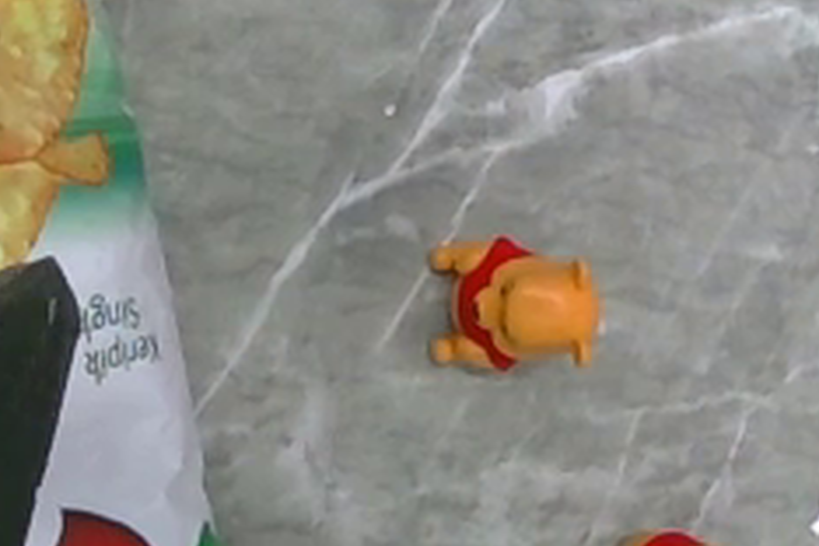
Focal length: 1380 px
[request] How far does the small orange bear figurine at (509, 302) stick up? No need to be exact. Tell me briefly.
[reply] It stands 0.05 metres high.
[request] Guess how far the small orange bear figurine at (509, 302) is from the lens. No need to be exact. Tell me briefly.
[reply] Approximately 0.31 metres.
